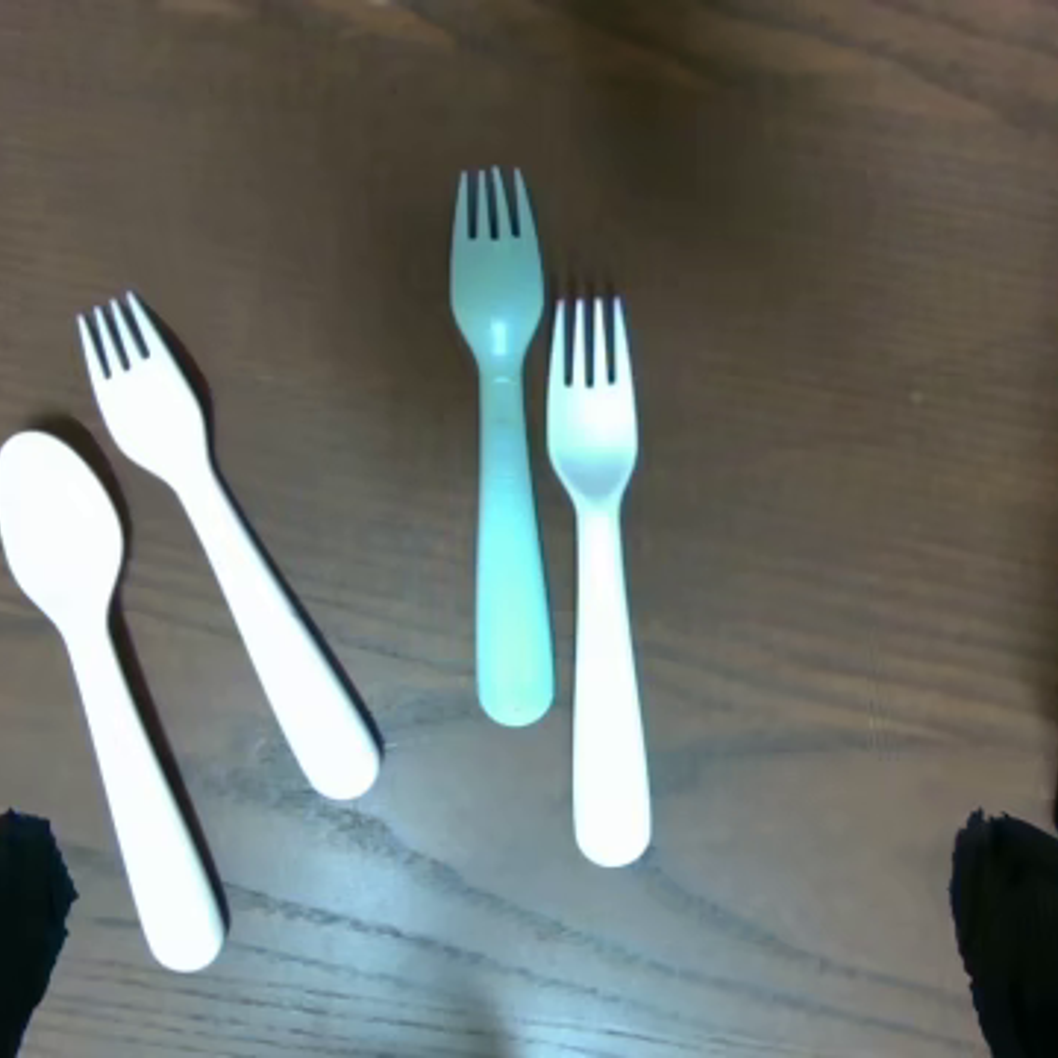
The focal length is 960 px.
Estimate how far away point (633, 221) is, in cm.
27.7
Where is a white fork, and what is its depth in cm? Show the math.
Position in the image: (148, 401)
Endpoints: (99, 310), (351, 796)
Size in pixels = √((351 - 99)² + (796 - 310)²) = 547 px
Physical size ≈ 15.8 cm
Distance = focal length × physical size / size in pixels = 960 × 15.8 / 547 = 27.7 cm
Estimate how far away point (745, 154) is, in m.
0.277
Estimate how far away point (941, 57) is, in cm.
27.7
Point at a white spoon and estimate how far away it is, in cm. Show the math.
Position in the image: (63, 539)
Endpoints: (35, 432), (173, 967)
Size in pixels = √((173 - 35)² + (967 - 432)²) = 553 px
Physical size ≈ 15.9 cm
Distance = focal length × physical size / size in pixels = 960 × 15.9 / 553 = 27.6 cm
